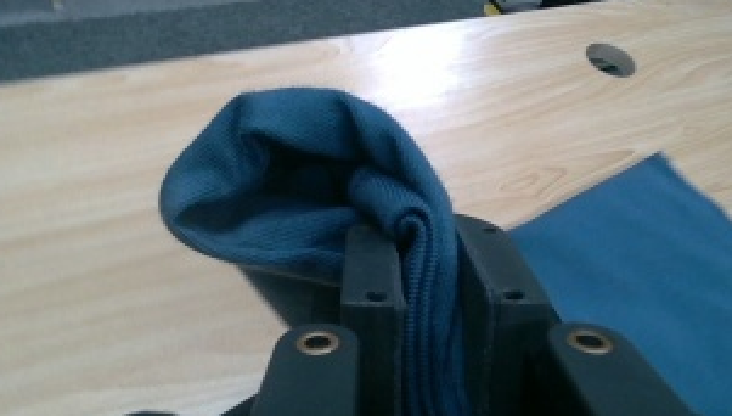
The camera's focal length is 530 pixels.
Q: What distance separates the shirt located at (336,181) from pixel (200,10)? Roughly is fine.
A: From the shirt located at (336,181) to pixel (200,10) it is 144 centimeters.
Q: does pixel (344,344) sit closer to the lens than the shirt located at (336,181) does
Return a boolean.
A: true
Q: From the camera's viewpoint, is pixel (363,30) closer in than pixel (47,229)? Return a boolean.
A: false
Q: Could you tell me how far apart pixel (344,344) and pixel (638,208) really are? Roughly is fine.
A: The straight-line distance between pixel (344,344) and pixel (638,208) is 38 centimeters.
